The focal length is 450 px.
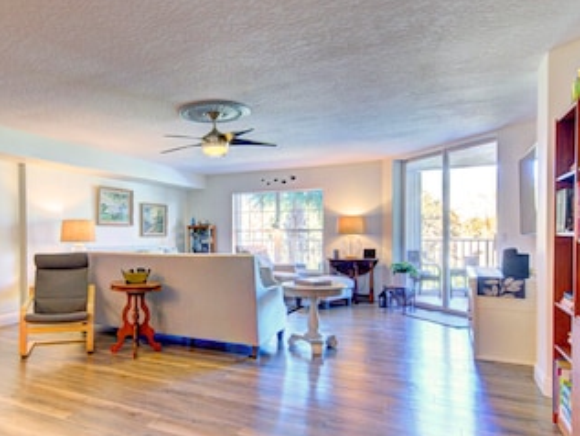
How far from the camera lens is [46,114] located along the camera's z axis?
4.10 m

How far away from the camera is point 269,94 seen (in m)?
3.96

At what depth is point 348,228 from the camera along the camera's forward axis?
7749mm

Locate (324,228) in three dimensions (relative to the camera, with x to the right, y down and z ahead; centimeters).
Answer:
(50, 19, 820)

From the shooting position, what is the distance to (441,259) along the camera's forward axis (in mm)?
6959

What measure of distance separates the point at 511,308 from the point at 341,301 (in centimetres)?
327

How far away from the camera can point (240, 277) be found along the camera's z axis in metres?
4.07

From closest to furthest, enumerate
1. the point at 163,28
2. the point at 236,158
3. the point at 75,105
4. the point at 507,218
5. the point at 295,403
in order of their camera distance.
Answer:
the point at 163,28
the point at 295,403
the point at 75,105
the point at 507,218
the point at 236,158

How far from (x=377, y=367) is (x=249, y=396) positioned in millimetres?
1314

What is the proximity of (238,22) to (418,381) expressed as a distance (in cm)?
285

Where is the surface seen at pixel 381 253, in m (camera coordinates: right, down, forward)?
(1.38, 0.60, 7.82)

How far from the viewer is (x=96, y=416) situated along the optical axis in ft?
8.49

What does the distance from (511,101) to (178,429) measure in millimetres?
4135

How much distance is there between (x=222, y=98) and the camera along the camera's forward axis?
156 inches

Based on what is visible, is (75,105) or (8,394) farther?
(75,105)

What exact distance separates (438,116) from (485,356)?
7.79ft

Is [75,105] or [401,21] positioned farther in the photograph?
[75,105]

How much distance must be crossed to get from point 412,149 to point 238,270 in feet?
12.7

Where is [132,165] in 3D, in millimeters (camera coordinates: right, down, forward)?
(-2471, -806, 6654)

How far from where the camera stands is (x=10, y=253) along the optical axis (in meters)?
5.06

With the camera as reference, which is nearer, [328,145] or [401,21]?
[401,21]

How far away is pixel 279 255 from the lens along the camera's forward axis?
8589mm

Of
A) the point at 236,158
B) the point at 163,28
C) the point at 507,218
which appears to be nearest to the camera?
the point at 163,28
